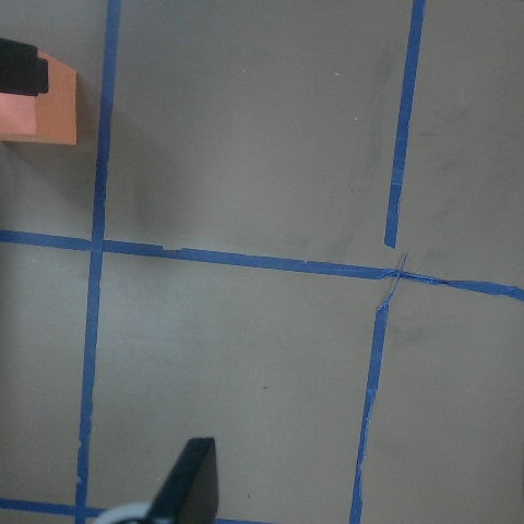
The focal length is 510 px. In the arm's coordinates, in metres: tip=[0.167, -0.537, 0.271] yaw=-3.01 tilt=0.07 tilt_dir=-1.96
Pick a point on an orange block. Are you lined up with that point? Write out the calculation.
Orange block: pixel (45, 119)
Where the gripper would land: (336, 316)
Offset right in the image ≈ -0.209 m
Offset up in the image ≈ 0.158 m
Image right, in the arm's axes = (cos(yaw), sin(yaw)) = (cos(-3.01), sin(-3.01)) = (-0.991, -0.131)
Image up, in the arm's axes = (-sin(yaw), cos(yaw)) = (0.131, -0.991)
Move = offset right * image right + offset up * image up = -0.209 * (-0.991, -0.131) + 0.158 * (0.131, -0.991) = (0.228, -0.129) m
Goal = tip + move = (0.167, -0.537) + (0.228, -0.129) = (0.395, -0.666) m
Length of the move = sqrt(0.228^2 + (-0.129)^2) = 0.262 m
Lined up (within 0.02 m)? 0.262 >= 0.02, so no
